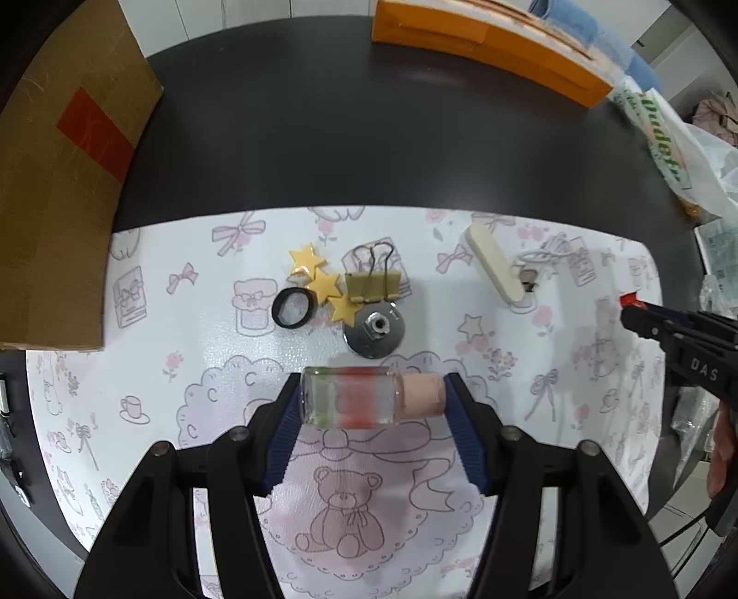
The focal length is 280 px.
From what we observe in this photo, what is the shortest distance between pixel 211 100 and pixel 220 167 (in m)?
0.101

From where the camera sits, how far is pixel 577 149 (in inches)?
9.16

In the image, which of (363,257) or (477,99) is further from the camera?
(477,99)

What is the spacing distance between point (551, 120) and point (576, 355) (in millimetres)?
271

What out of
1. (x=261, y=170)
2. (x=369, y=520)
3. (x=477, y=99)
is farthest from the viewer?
(x=477, y=99)

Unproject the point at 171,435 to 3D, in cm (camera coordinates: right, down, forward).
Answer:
(-14.7, 9.4, 15.1)

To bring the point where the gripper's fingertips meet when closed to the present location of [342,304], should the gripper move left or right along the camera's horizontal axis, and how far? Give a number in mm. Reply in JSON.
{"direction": "left", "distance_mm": 19}

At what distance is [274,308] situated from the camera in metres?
0.167

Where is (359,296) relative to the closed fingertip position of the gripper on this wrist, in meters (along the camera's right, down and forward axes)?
(-0.009, -0.040, 0.039)

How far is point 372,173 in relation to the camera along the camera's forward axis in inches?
7.61

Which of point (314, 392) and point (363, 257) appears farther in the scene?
point (363, 257)

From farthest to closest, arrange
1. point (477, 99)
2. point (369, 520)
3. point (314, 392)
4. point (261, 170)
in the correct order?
point (477, 99) → point (261, 170) → point (369, 520) → point (314, 392)

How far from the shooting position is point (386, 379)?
0.366 feet

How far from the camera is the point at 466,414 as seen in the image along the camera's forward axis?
0.287ft

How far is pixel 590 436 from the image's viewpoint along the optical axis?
0.615ft

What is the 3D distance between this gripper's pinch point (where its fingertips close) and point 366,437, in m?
0.063

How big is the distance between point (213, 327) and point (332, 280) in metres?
0.087

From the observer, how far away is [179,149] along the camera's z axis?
0.179 meters

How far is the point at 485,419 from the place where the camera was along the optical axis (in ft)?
0.277

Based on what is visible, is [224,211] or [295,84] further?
[295,84]

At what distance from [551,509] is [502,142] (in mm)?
350

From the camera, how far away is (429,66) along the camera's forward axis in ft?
0.730

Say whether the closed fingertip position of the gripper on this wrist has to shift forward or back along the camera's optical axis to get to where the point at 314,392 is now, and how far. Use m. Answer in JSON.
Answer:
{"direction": "back", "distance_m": 0.025}

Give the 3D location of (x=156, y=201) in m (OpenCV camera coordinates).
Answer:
(-0.180, -0.086, 0.171)

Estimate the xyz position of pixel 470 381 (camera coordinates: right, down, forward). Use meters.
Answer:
(0.066, 0.052, 0.181)

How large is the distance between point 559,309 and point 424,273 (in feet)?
0.398

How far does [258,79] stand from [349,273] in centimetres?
23.4
